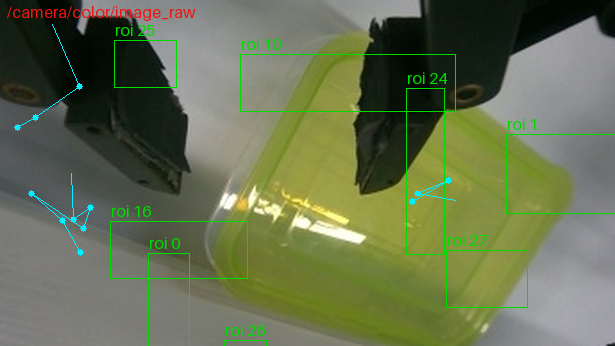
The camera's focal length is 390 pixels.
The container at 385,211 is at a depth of 0.213 metres.
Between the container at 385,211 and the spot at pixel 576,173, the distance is 0.144 metres.
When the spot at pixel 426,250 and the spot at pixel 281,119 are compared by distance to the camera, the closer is the spot at pixel 281,119.
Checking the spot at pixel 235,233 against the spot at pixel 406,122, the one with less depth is the spot at pixel 406,122.
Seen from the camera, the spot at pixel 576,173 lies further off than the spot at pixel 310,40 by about 0.078 metres.
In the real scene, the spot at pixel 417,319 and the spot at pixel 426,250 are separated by 0.047 metres, point to point.
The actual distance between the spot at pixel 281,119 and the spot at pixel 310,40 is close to 0.063 metres.
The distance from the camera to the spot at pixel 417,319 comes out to 0.191 metres.
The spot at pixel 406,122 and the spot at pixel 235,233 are 0.085 metres apart.
